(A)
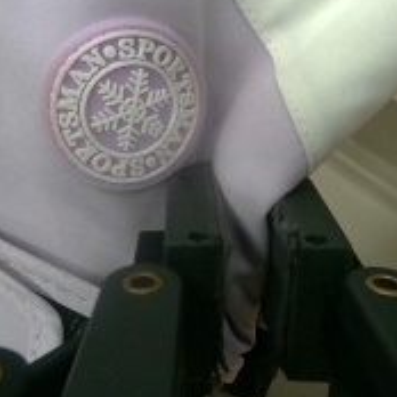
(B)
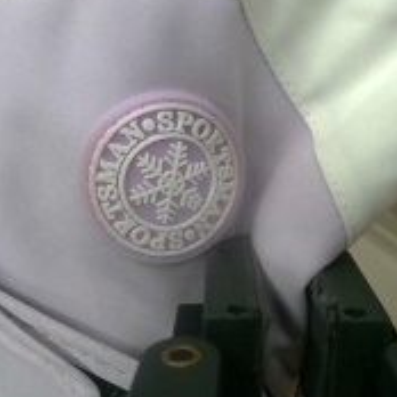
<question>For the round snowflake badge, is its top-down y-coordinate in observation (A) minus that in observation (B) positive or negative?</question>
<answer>negative</answer>
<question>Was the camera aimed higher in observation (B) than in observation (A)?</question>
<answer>yes</answer>
